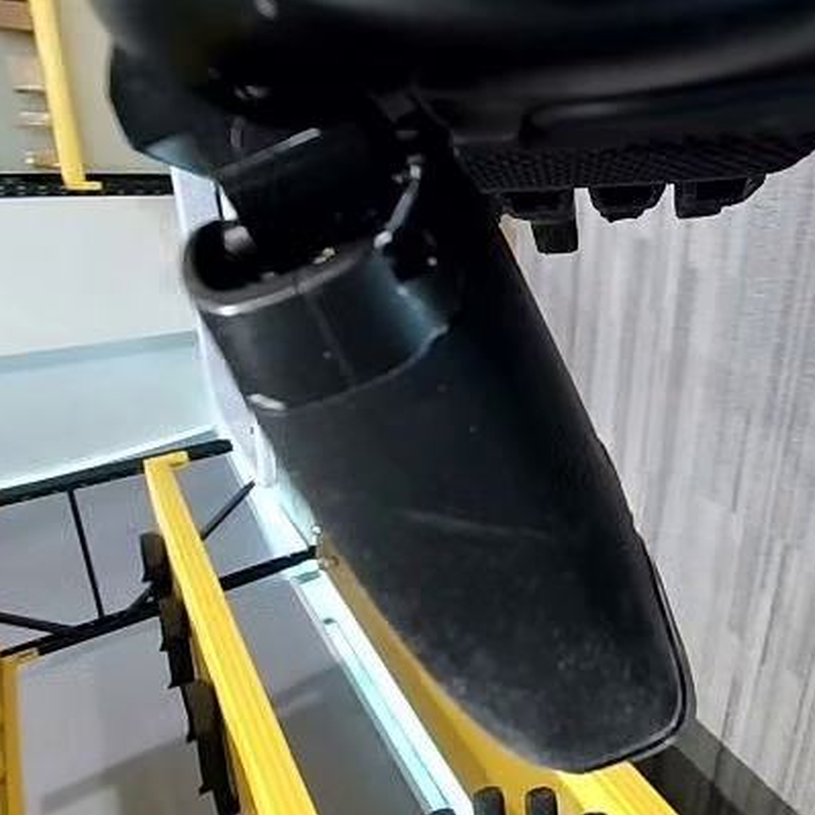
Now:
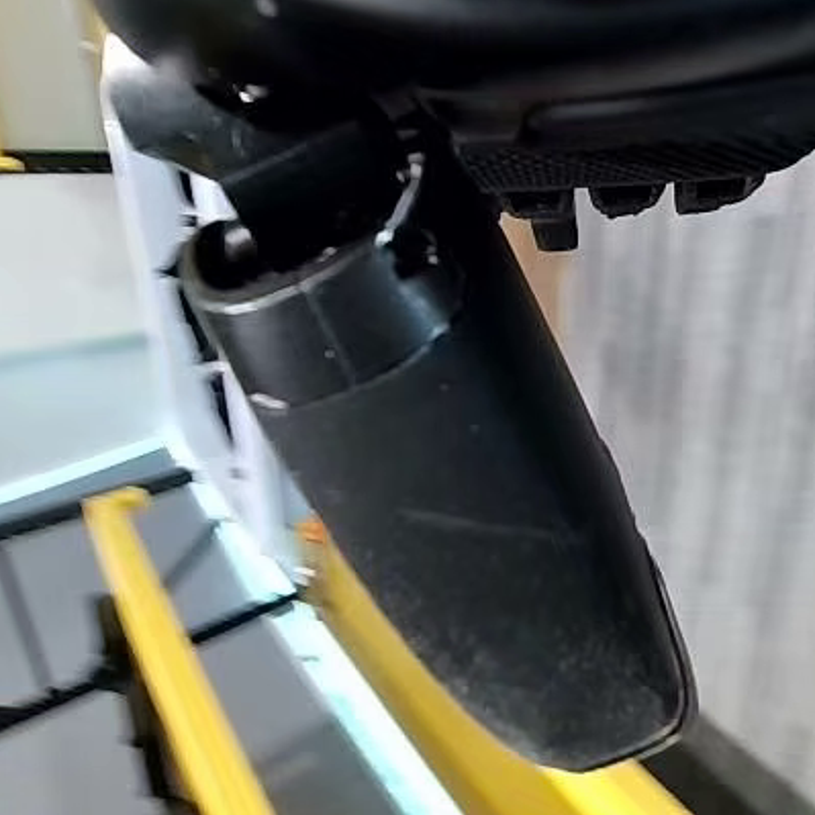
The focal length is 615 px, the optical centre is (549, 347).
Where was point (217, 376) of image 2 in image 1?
hidden
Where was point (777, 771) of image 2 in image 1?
hidden
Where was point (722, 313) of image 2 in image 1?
[617, 306]
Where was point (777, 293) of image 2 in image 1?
[650, 290]
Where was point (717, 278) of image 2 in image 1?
[613, 279]
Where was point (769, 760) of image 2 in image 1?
hidden
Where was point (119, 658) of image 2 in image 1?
[163, 586]
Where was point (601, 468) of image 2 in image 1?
on the gripper
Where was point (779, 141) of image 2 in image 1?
on the gripper
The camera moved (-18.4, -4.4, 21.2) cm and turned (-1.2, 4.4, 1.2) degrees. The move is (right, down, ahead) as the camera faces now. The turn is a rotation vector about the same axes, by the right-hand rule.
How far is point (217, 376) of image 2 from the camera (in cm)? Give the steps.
Same point in image 1: hidden, so can't triangulate
Depth by eye ~ 97.8 cm
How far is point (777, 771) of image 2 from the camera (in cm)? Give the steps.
Same point in image 1: hidden, so can't triangulate
Depth by eye ~ 84.6 cm
